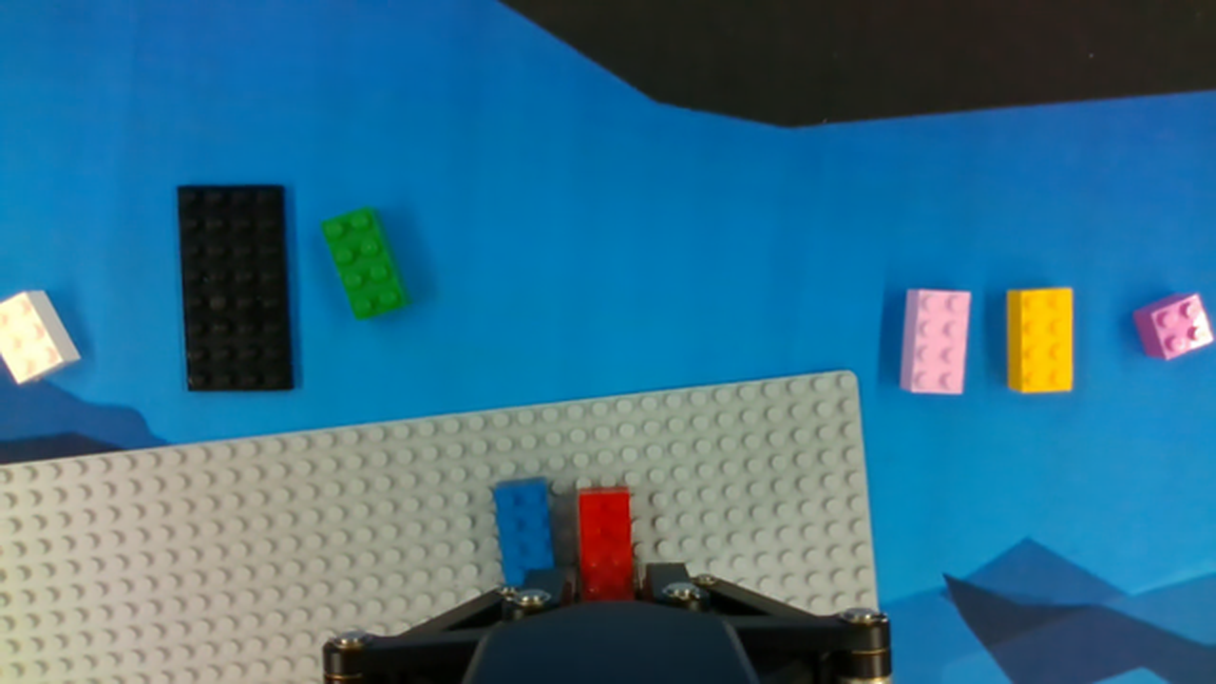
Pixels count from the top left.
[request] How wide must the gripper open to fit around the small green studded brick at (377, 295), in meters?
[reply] 0.016
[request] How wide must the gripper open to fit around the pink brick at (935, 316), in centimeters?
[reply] 1.9
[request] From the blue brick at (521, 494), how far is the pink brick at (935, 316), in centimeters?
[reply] 14.1
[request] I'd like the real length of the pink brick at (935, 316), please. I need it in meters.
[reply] 0.032
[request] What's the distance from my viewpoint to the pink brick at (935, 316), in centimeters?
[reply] 26.9
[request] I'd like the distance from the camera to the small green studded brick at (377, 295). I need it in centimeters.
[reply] 26.6
